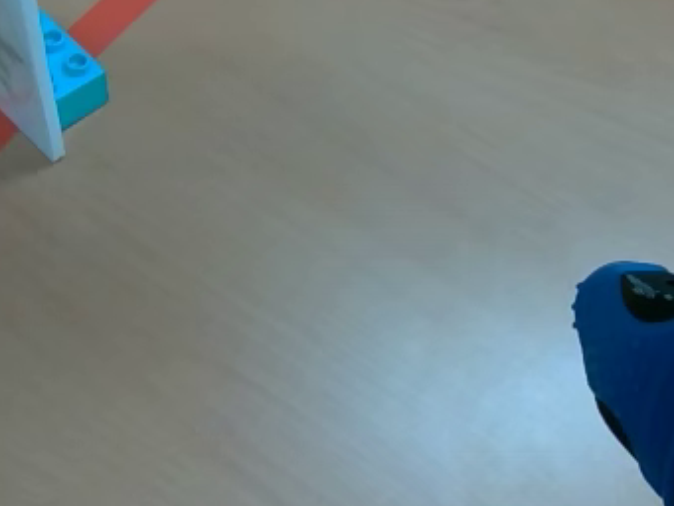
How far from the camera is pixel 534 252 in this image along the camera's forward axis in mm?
333

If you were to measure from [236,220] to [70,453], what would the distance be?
111mm

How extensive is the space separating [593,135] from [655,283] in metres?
0.288

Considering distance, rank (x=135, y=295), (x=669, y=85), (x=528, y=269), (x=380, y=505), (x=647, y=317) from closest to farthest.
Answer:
(x=647, y=317) < (x=380, y=505) < (x=135, y=295) < (x=528, y=269) < (x=669, y=85)

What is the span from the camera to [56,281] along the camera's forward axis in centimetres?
29.7

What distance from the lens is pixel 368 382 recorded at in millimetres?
297

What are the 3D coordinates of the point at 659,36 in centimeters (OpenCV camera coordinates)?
(16.7, -11.2, 40.1)

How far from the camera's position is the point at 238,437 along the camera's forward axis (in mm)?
280

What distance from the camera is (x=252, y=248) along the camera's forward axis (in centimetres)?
31.5

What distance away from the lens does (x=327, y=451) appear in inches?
11.12

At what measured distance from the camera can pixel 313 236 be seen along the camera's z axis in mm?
321

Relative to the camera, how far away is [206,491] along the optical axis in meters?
0.270

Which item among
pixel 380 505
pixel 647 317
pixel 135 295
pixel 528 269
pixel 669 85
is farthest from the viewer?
pixel 669 85

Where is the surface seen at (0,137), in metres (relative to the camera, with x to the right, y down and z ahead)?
(-0.140, -0.048, 0.321)

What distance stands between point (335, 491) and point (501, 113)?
19.1cm

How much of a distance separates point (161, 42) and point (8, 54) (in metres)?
0.091

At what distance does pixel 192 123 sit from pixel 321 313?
10.3 cm

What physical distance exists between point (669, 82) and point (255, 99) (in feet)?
0.680

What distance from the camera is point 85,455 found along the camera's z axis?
10.63 inches

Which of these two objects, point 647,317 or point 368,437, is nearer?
point 647,317

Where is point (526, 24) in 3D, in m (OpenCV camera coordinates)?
(0.095, -0.115, 0.392)

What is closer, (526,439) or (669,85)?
(526,439)

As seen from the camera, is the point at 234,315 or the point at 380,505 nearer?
the point at 380,505
